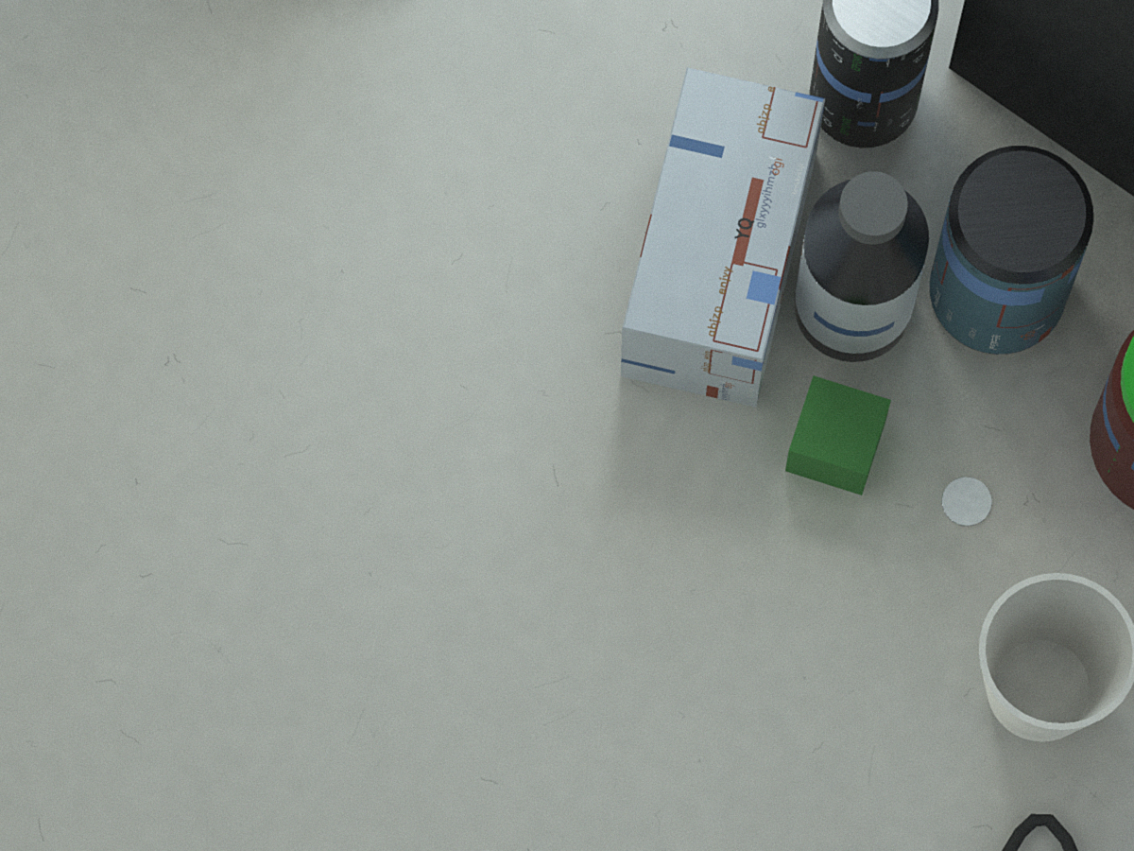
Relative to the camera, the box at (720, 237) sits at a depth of 2.02 meters.
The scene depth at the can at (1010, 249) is 1.98 meters.
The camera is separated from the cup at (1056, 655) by 2.05 meters.
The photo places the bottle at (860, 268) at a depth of 1.97 meters.
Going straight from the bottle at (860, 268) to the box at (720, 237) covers 0.08 meters.
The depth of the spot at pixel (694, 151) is 2.03 meters.
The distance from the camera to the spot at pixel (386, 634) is 2.06 meters.
